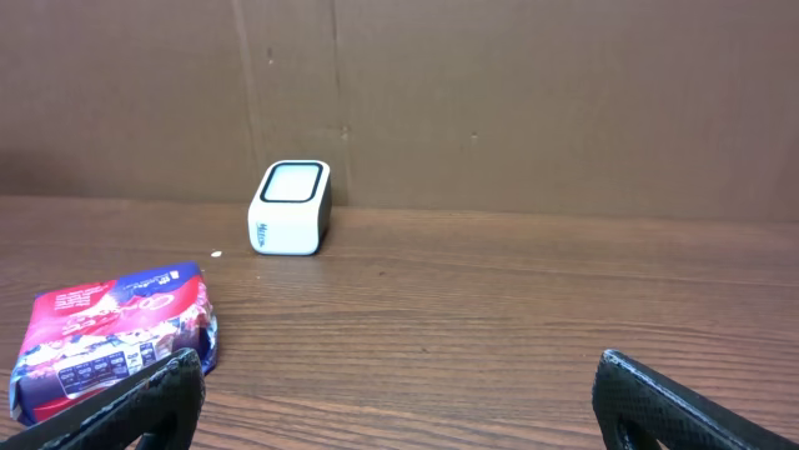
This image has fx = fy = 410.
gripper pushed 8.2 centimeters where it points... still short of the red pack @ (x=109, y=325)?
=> Yes.
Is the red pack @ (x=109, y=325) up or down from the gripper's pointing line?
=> Down.
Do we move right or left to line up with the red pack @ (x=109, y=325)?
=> Left.
